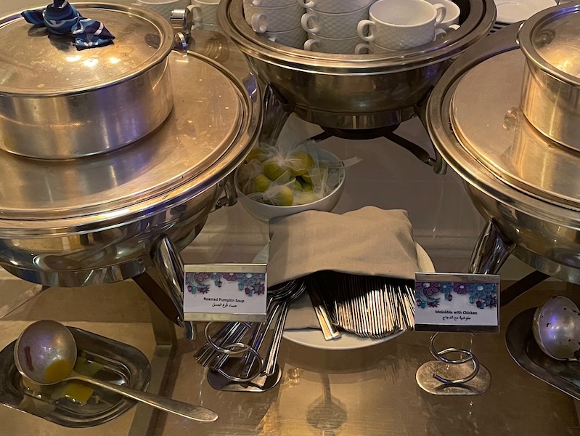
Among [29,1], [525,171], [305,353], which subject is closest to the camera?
[525,171]

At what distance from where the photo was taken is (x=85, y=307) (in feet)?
3.22

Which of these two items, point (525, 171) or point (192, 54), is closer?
point (525, 171)

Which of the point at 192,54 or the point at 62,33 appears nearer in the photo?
the point at 62,33

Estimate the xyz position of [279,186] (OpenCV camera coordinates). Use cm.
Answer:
(-1, -4, 101)

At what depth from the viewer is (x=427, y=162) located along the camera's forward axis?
44.6 inches

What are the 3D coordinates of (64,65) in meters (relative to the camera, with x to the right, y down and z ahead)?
(-0.23, -0.16, 0.78)

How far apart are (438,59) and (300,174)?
0.83 feet

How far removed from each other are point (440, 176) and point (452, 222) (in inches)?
12.7

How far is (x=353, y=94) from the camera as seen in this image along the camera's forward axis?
0.93 m

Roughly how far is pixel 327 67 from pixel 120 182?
0.94 ft

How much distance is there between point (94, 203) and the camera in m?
0.74

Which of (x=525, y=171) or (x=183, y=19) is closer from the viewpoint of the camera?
(x=525, y=171)

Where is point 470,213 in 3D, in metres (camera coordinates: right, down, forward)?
(0.24, -0.01, 0.97)

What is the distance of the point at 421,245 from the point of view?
965 mm

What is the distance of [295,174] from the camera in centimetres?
103

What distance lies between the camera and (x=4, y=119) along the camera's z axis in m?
0.78

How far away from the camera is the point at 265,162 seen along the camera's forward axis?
40.7 inches

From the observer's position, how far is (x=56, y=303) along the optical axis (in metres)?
0.98

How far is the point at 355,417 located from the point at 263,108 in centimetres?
37

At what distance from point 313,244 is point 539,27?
359 mm

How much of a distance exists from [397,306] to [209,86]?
34cm

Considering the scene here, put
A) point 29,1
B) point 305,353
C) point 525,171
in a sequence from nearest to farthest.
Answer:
point 525,171 → point 305,353 → point 29,1
